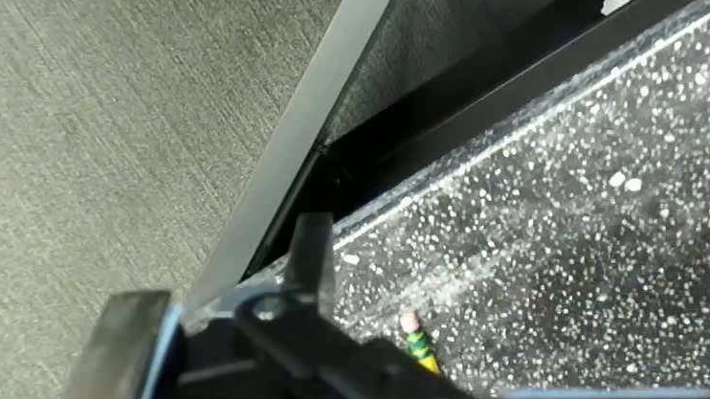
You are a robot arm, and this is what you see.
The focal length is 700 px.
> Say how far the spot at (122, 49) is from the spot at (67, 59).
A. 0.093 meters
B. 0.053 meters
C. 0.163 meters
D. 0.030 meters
A
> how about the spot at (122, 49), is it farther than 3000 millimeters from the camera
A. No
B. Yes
A
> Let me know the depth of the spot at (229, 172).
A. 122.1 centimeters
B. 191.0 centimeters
A
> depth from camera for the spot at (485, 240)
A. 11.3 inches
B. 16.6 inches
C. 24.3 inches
A
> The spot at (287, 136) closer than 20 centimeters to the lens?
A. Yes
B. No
B
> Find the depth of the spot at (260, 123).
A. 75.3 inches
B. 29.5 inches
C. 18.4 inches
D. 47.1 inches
D
